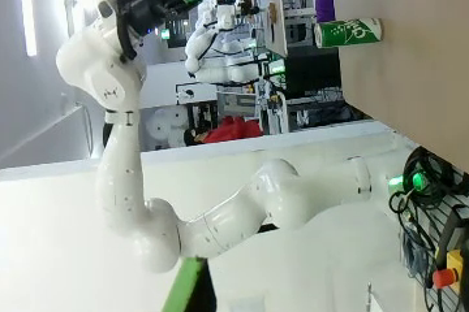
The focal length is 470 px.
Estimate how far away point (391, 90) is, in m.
0.945
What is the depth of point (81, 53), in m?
0.828
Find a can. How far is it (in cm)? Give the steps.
Location: (355, 30)
Endpoints: (314, 36), (380, 29)
Apparent size = √((380 − 314)² + (36 − 29)²) = 66 px
Actual size ≈ 13.6 cm
Depth = focal length × actual size ÷ apparent size = 470 × 13.6 ÷ 66 = 96.8 cm
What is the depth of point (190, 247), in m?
1.052
